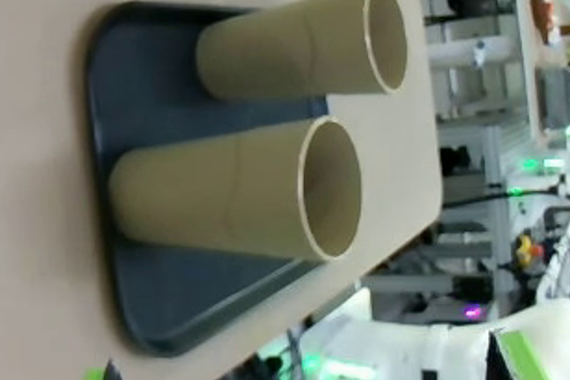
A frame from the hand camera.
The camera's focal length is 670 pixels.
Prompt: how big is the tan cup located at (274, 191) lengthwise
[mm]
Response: 166 millimetres

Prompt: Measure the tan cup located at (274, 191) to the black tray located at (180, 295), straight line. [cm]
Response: 18.7 centimetres

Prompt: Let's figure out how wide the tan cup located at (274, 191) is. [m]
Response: 0.071 metres

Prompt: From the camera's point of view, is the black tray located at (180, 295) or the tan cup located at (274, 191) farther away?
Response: the black tray

